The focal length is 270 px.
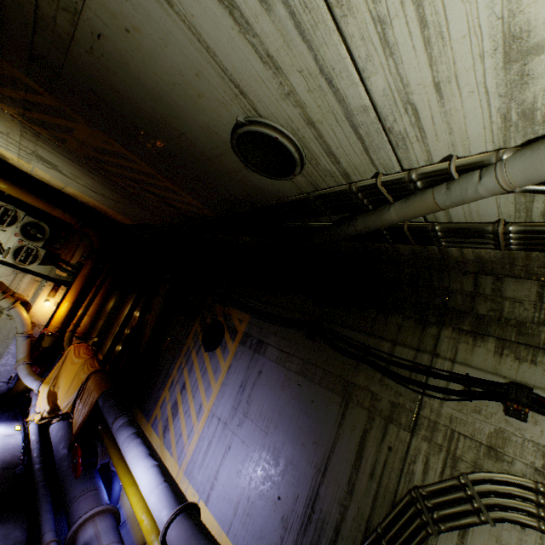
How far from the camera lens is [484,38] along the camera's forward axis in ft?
4.56

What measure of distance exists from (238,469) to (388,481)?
2.79m

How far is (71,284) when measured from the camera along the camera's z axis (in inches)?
423

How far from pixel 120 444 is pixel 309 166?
257 inches

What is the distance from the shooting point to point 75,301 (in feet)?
33.9

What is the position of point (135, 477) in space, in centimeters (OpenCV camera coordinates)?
(-250, 374, 498)

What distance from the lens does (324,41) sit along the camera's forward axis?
1.70 m

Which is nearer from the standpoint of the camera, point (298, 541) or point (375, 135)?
point (375, 135)

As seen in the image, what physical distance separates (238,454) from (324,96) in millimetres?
5862

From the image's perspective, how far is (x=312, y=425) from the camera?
15.0 feet

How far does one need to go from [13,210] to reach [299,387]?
35.2 ft

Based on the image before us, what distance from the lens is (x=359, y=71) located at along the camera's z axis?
1783 mm

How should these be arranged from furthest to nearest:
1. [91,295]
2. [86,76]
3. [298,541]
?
[91,295] → [298,541] → [86,76]

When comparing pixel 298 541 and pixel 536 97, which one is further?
pixel 298 541

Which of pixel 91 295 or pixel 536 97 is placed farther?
pixel 91 295

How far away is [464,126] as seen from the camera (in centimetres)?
185

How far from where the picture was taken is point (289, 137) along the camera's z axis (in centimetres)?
257

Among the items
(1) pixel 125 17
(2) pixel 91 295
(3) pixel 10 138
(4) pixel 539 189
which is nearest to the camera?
(4) pixel 539 189

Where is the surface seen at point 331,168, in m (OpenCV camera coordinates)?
(0.61, -1.07, 2.80)

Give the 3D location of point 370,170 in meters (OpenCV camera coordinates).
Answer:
(0.94, -0.97, 2.61)

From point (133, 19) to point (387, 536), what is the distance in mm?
5886

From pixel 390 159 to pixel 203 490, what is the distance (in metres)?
6.53

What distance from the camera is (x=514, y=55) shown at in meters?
1.41
